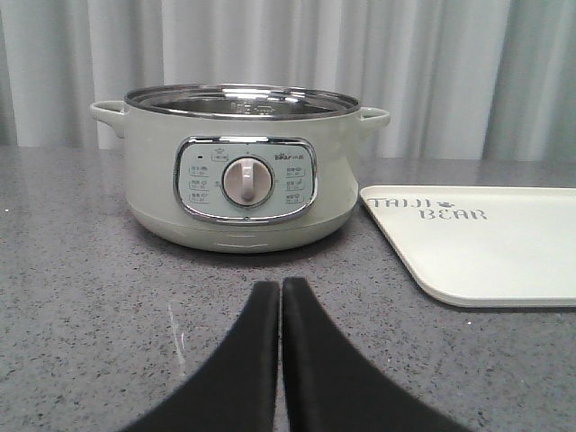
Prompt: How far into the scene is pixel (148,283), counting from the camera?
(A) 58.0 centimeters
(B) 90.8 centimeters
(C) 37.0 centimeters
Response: (C) 37.0 centimeters

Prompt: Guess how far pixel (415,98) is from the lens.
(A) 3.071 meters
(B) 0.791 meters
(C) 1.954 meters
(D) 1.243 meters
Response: (B) 0.791 meters

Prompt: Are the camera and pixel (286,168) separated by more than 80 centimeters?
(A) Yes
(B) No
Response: (B) No

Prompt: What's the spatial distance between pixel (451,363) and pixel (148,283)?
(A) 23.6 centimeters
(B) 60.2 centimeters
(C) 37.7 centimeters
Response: (A) 23.6 centimeters

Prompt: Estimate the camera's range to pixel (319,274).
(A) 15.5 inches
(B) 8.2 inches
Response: (A) 15.5 inches

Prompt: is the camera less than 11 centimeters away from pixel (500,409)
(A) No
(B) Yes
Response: (A) No

